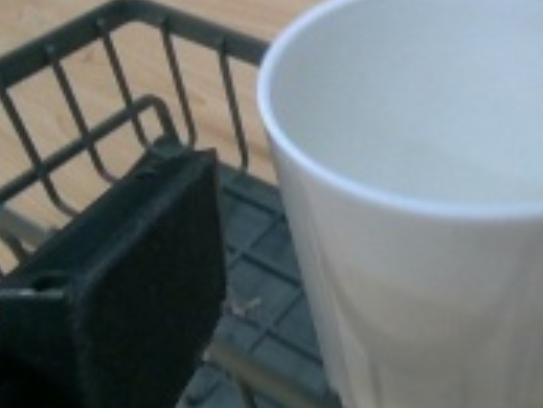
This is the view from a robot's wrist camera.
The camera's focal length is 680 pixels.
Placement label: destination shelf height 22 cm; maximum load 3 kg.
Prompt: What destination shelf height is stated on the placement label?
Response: The stated destination shelf height is 22 cm.

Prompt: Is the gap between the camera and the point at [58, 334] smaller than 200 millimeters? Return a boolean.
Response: true

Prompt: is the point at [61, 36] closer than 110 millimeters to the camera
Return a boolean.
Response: false

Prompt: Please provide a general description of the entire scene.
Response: A white cup with a wide, open rim fills the right side of the view, beside a dark wire basket with a grid-like base. A black, padded gripper part extends in from the left. A light brown surface with a wood-like appearance is visible beyond the basket.

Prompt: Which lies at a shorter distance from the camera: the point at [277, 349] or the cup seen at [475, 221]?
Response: the cup seen at [475, 221]

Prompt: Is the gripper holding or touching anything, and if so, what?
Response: No contact is clearly visible, as only a dark, padded finger can be seen at the left and nothing is plainly held by it.

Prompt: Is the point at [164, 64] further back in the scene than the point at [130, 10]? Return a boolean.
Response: true

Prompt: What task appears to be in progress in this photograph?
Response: Possibly placing or retrieving a cup.

